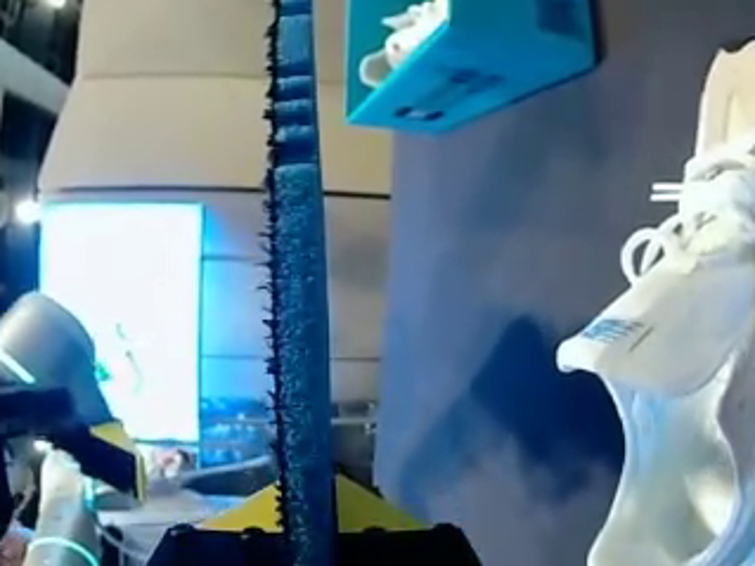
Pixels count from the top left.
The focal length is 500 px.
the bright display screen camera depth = 179.5 centimeters
